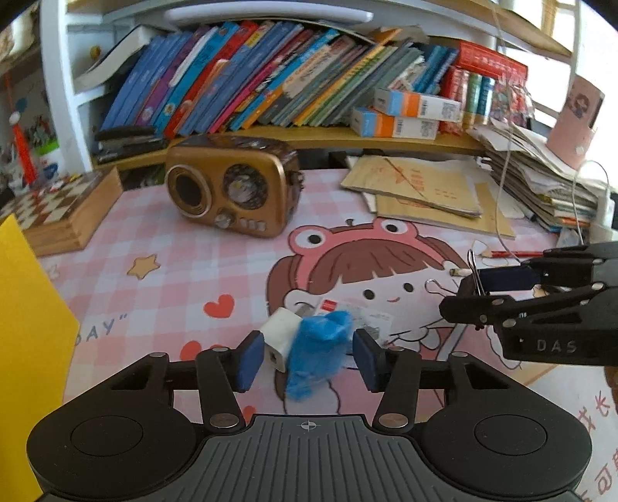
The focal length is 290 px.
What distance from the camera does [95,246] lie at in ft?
0.887

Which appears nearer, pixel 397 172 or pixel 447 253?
pixel 447 253

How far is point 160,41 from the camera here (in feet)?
0.995

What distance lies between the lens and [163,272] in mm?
244

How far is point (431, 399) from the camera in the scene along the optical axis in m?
0.163

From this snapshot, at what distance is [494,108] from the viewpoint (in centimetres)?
40.9

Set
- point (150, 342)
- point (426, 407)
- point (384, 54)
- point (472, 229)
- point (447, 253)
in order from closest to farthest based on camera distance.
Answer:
point (426, 407)
point (150, 342)
point (447, 253)
point (472, 229)
point (384, 54)

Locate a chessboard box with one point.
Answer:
[58, 208]

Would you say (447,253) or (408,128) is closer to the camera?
(447,253)

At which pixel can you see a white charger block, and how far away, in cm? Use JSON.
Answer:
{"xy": [279, 337], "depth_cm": 17.2}

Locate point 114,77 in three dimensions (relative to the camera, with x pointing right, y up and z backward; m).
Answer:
(-0.340, 0.328, -0.330)

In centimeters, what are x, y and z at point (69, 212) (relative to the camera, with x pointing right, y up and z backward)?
(-27.8, 6.2, -24.3)

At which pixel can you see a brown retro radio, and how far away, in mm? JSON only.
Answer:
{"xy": [231, 185], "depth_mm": 248}

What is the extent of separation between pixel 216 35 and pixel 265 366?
0.455 m

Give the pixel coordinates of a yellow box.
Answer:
[27, 328]

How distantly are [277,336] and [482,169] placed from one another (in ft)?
1.523

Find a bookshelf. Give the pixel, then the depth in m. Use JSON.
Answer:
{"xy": [270, 77], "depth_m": 0.380}

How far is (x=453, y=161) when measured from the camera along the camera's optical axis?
17.49 inches

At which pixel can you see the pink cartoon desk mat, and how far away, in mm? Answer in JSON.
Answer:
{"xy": [162, 278], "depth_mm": 239}

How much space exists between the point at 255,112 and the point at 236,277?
12.67 inches

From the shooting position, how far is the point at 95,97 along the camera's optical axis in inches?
12.67

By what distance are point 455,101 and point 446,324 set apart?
404 millimetres

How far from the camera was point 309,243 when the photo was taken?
11.04 inches
